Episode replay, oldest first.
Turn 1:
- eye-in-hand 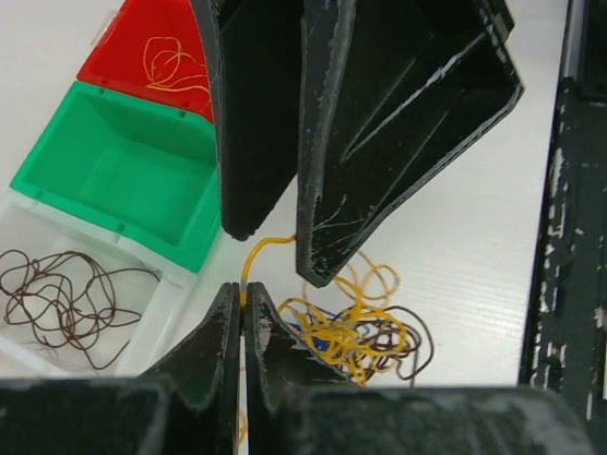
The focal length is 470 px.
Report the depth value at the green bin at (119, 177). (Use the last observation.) It's 47 centimeters away.
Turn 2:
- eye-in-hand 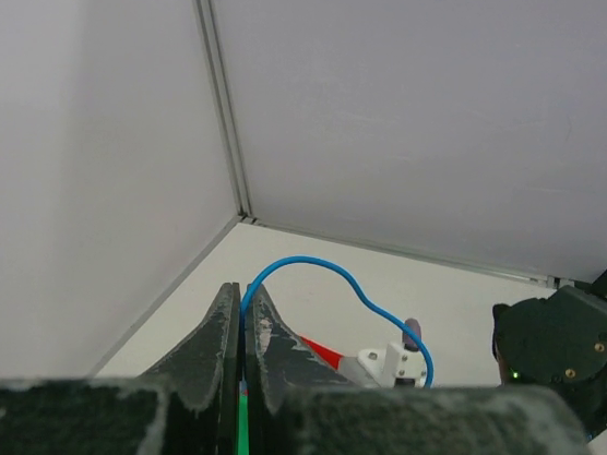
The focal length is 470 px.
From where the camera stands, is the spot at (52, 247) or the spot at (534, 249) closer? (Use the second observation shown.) Should be the spot at (52, 247).
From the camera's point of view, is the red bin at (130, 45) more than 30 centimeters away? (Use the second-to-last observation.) yes
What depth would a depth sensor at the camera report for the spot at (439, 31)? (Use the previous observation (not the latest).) Maybe 13 centimeters.
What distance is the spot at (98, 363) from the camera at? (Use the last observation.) 77 centimeters, roughly.
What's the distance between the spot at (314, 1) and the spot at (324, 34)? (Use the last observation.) Best guess: 5 centimeters.
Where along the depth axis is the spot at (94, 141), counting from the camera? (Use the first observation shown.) Roughly 46 centimeters from the viewpoint.
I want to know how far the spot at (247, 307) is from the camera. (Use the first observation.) Looks like 12 centimeters.
